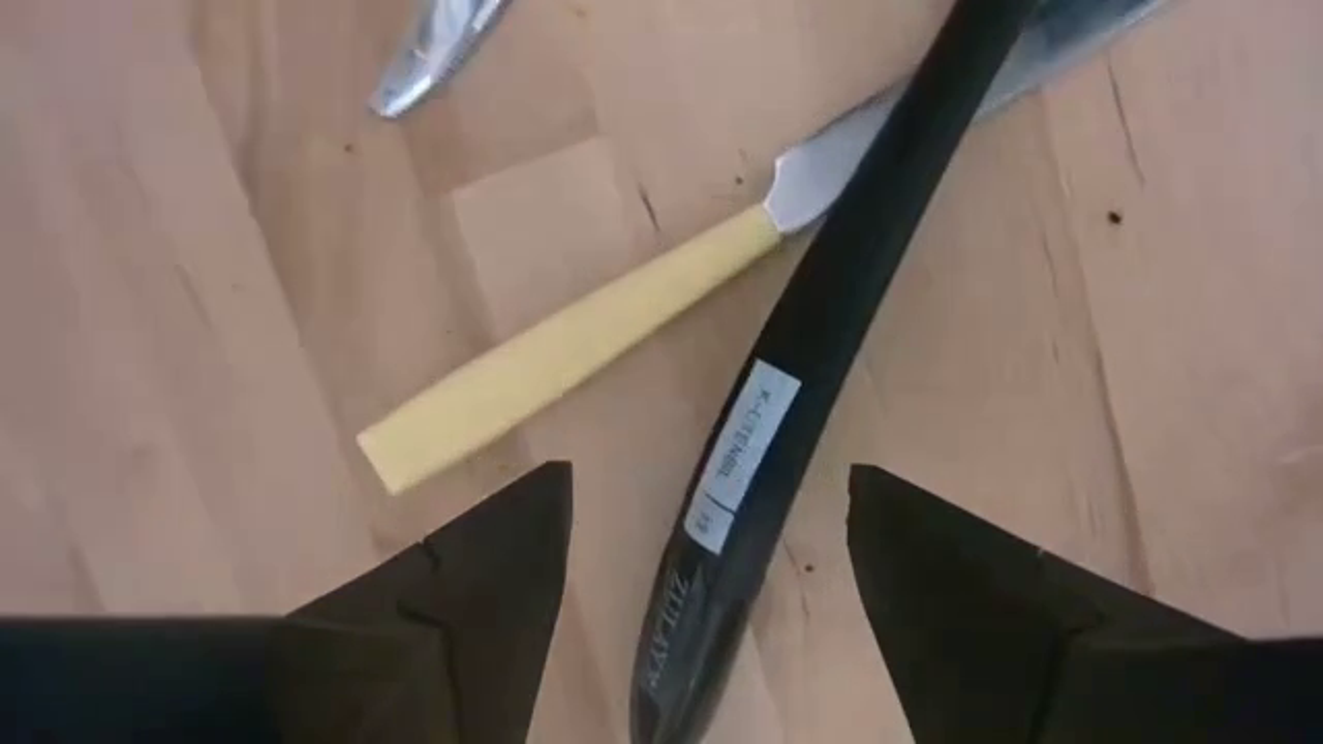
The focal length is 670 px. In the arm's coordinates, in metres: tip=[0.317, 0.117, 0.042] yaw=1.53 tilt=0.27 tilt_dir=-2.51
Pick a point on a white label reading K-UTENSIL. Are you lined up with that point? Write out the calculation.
White label reading K-UTENSIL: at (770, 391)
Spot straight below the gripper: (730, 447)
Error right in the picture ~ 0.009 m
Error up in the picture ~ 0.012 m
Picture right, in the arm's axes = (cos(yaw), sin(yaw)) = (cos(1.53), sin(1.53)) = (0.041, 0.999)
Picture up, in the arm's axes = (-sin(yaw), cos(yaw)) = (-0.999, 0.041)
Move = error right * picture right + error up * picture up = 0.009 * (0.041, 0.999) + 0.012 * (-0.999, 0.041) = (-0.012, 0.009) m
Goal = tip + move = (0.317, 0.117) + (-0.012, 0.009) = (0.305, 0.126) m
Distance to move = sqrt((-0.012)**2 + 0.009**2) = 0.015 m
Lined up (within 0.02 m)? 0.015 < 0.02, so yes
